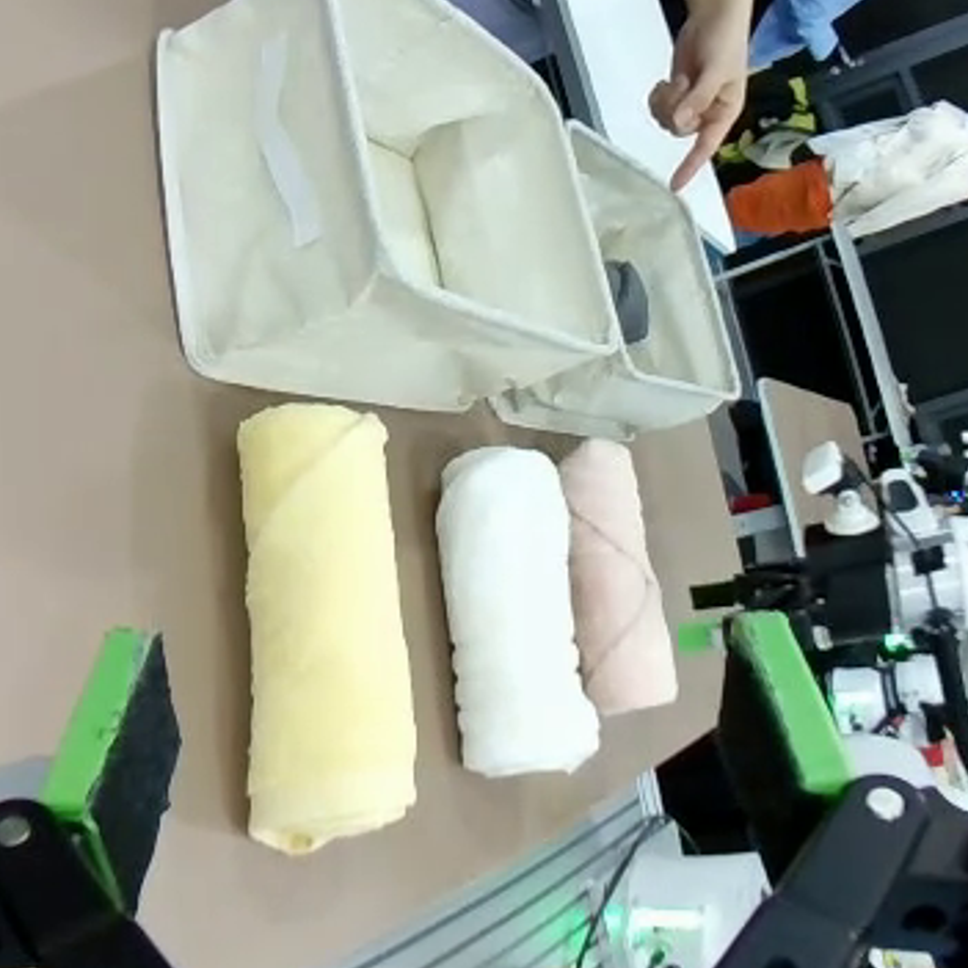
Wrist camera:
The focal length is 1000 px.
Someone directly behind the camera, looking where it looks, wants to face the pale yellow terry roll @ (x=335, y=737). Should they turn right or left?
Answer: left
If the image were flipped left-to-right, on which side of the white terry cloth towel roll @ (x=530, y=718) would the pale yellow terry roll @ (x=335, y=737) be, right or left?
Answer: right
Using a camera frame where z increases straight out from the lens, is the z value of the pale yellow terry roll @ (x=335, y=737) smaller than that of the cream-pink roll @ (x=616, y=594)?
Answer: yes
